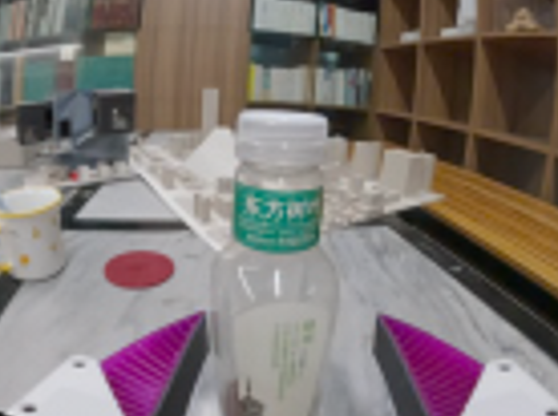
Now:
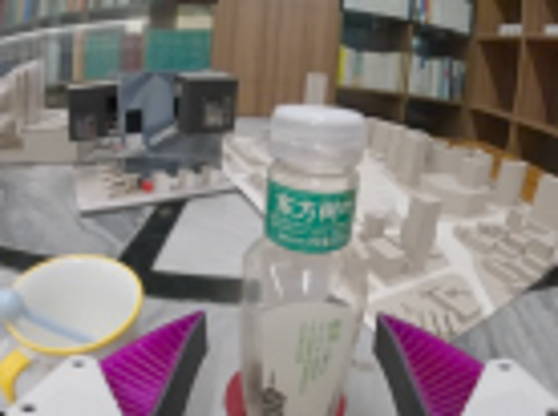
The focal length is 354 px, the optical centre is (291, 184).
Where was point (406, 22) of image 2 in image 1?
[312, 38]
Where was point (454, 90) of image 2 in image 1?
[361, 97]
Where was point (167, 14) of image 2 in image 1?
[96, 40]
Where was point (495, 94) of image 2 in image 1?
[400, 97]
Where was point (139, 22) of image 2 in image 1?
[72, 48]
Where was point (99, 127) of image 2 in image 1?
[40, 134]
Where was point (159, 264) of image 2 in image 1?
[79, 216]
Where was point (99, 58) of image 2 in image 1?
[36, 83]
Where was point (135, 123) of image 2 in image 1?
[65, 129]
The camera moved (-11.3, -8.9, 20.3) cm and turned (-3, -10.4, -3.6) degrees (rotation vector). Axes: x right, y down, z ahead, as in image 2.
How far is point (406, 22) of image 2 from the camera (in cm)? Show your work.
In image 1: (312, 38)
Lens distortion: too large to triangulate
Depth: about 206.5 cm
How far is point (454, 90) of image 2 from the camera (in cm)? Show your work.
In image 1: (361, 97)
Lens distortion: too large to triangulate
Depth: about 224.2 cm
